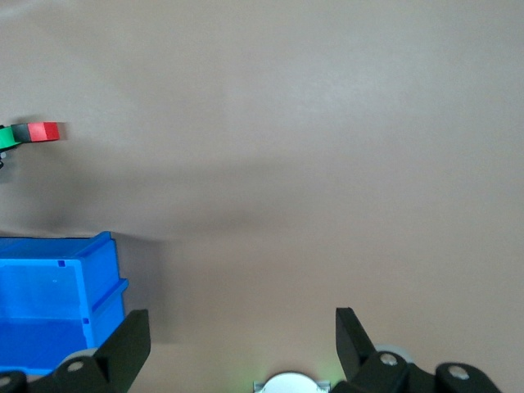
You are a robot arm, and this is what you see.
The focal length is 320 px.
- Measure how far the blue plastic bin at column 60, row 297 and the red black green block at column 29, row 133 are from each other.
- roughly 15.3 in
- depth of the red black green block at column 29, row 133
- Depth: 24.8 in.
